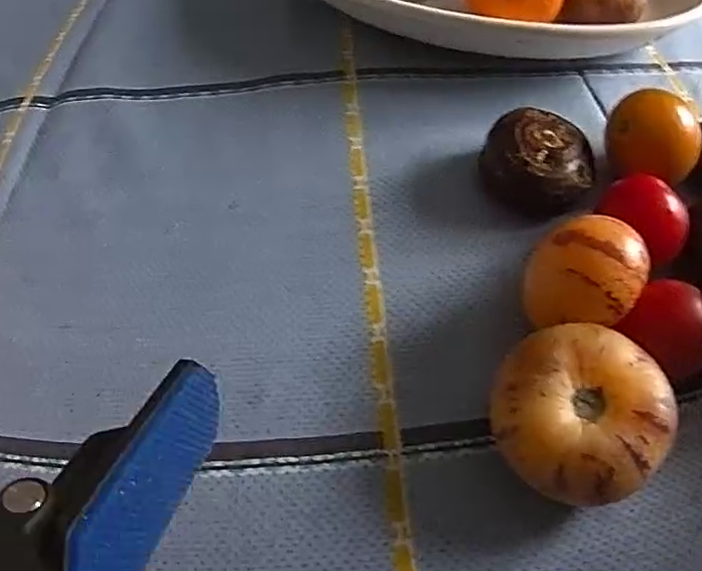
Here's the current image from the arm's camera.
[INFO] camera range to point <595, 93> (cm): 25.6
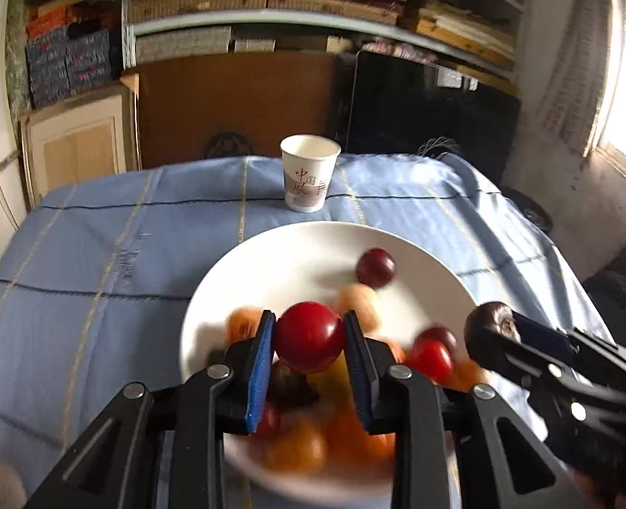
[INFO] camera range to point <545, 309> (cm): 27.8
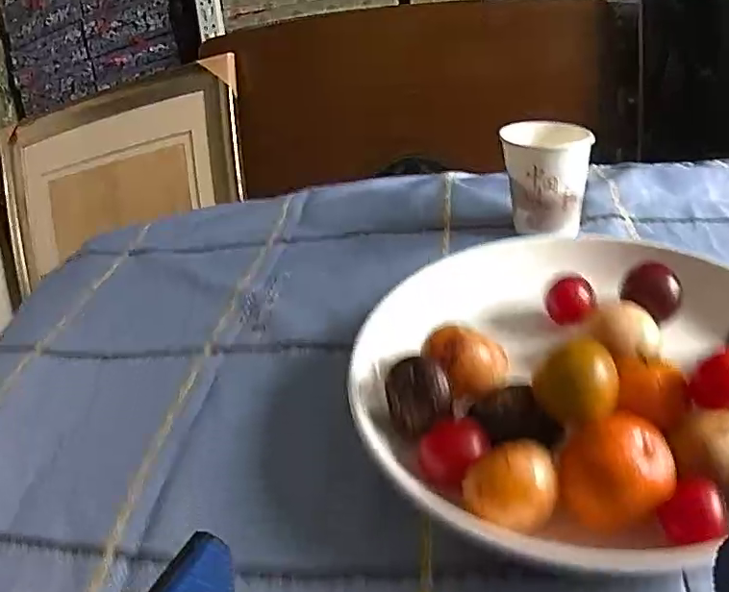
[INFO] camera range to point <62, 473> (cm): 31.2
